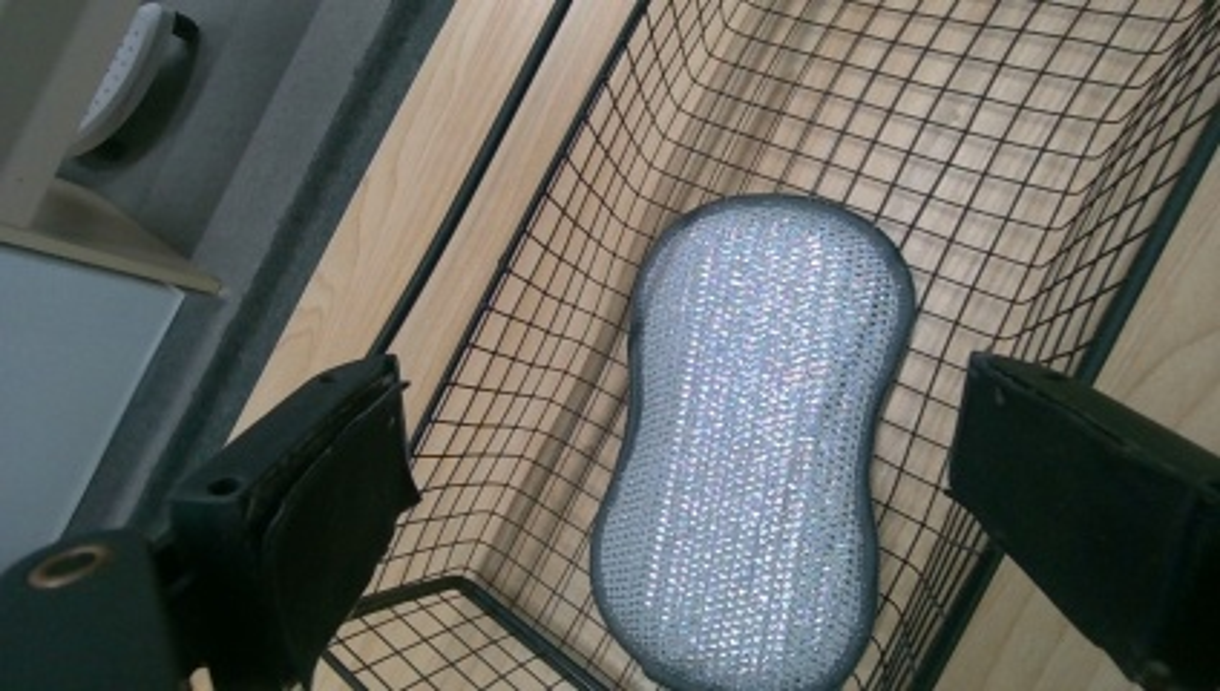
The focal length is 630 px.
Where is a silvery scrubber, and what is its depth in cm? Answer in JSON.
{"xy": [761, 439], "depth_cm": 20.8}
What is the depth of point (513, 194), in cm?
28.7
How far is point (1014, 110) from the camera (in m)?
0.213
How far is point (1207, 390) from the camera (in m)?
0.181
